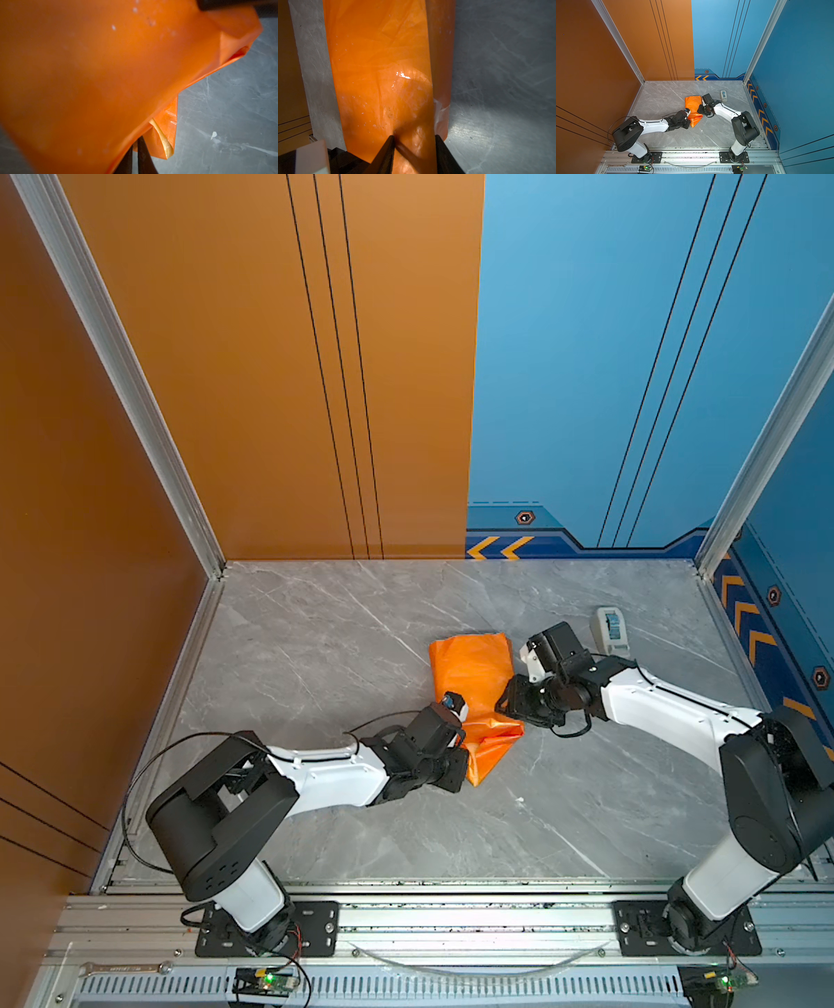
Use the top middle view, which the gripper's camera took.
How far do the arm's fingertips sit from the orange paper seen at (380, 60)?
about 7.5 centimetres
